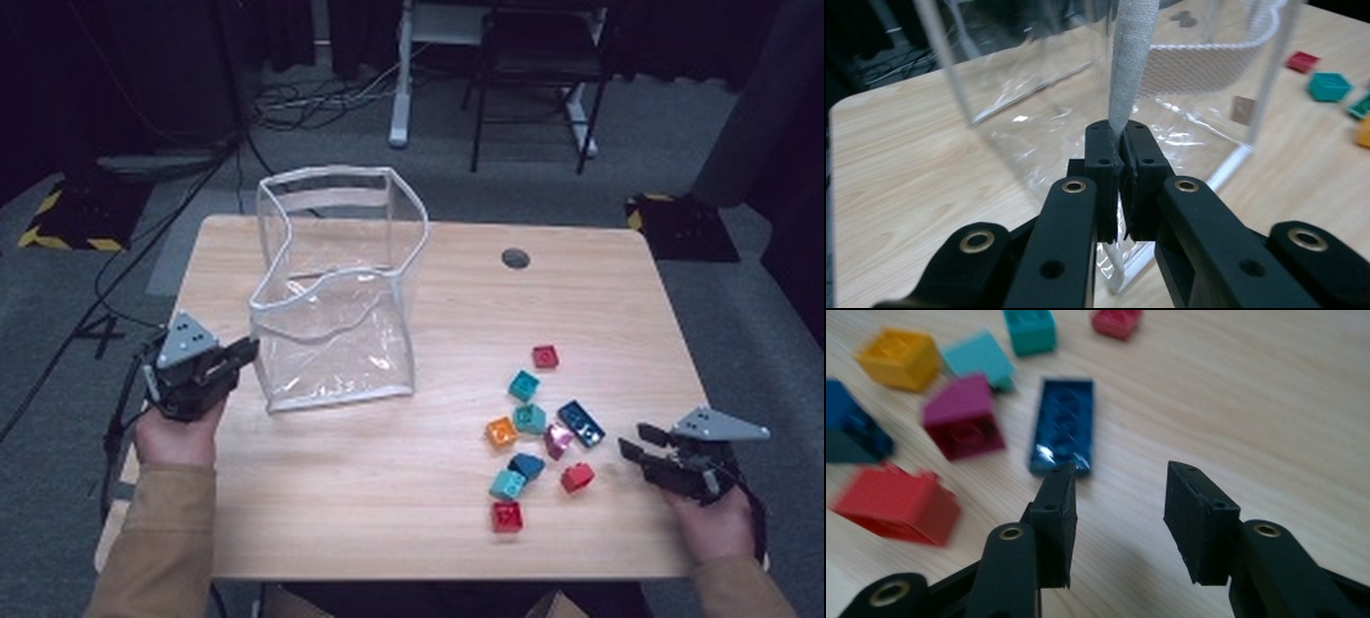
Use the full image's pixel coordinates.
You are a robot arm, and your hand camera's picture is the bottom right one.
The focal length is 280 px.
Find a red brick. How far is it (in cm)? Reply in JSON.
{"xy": [894, 502], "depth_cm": 10.2}
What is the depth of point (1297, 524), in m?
0.135
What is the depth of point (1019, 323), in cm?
19.1
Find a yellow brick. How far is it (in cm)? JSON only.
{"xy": [898, 358], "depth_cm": 16.1}
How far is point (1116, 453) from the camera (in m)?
0.155
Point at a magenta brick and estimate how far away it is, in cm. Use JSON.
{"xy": [963, 415], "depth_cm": 12.5}
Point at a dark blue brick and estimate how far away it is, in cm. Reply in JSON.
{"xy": [1062, 425], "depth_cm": 15.5}
